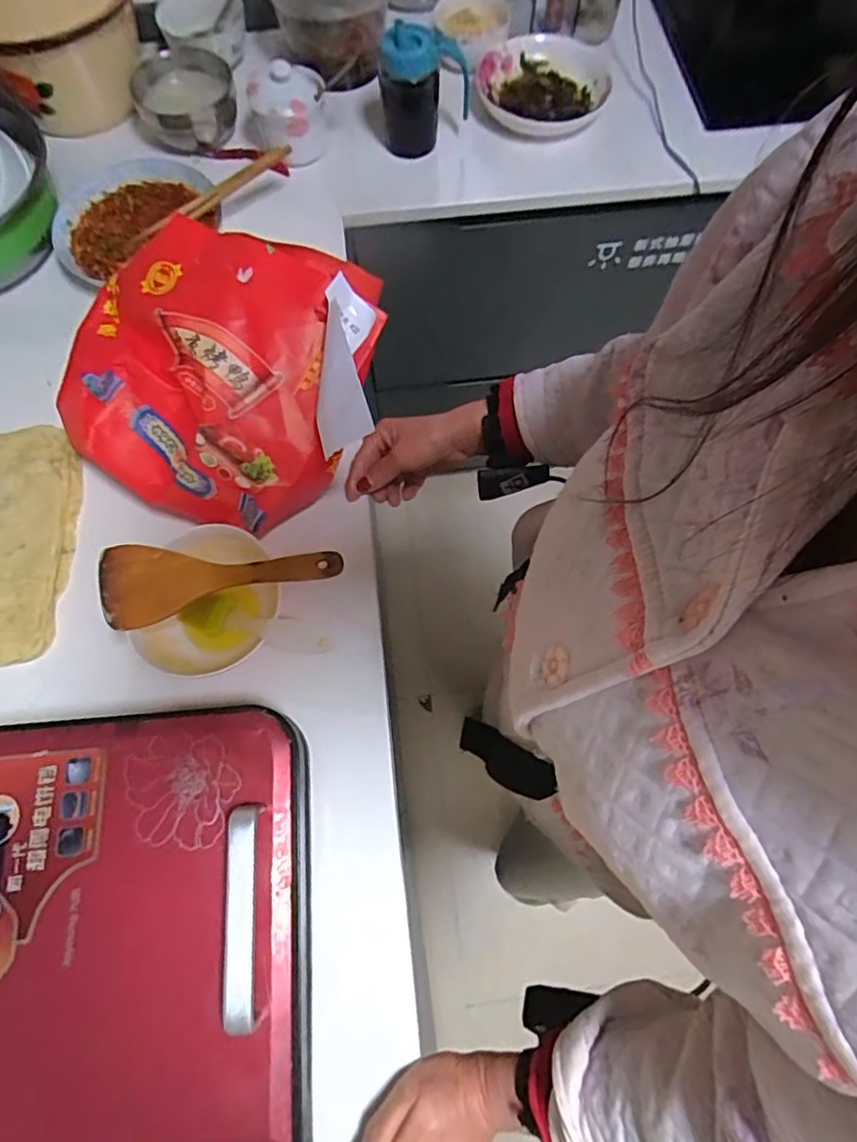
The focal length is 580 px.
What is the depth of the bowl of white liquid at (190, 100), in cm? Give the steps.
Edges: (184, 45), (184, 154)
Physical size ≈ 14.5 cm
Size in the image = 154 - 45 = 109 px
Depth = focal length * physical size / size in the image = 580 * 14.5 / 109 = 77.2 cm
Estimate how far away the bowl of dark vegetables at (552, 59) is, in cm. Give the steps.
Edges: (474, 85), (611, 85)
Physical size ≈ 18.8 cm
Size in the image = 611 - 474 = 137 px
Depth = focal length * physical size / size in the image = 580 * 18.8 / 137 = 79.6 cm
